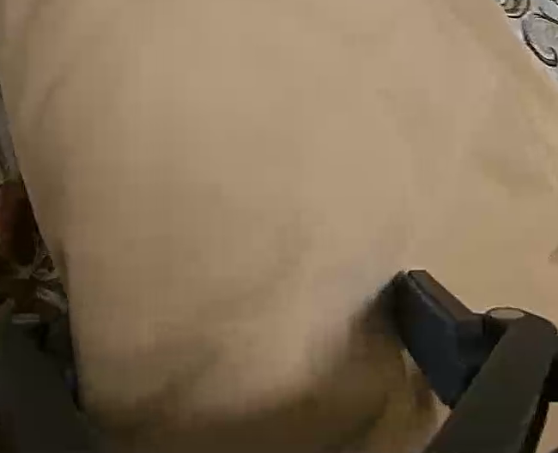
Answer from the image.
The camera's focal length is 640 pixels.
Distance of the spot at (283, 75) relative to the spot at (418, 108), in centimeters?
4.1 centimeters
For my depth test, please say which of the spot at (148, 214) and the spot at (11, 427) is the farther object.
the spot at (148, 214)
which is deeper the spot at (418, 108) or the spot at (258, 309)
the spot at (418, 108)
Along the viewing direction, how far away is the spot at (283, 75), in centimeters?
14.9 centimeters
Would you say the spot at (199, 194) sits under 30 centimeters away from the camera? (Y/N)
Y
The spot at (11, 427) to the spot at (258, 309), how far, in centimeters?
6.7 centimeters
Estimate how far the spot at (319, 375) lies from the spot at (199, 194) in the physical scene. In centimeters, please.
4.6 centimeters
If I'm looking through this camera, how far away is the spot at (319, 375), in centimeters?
13.1 centimeters
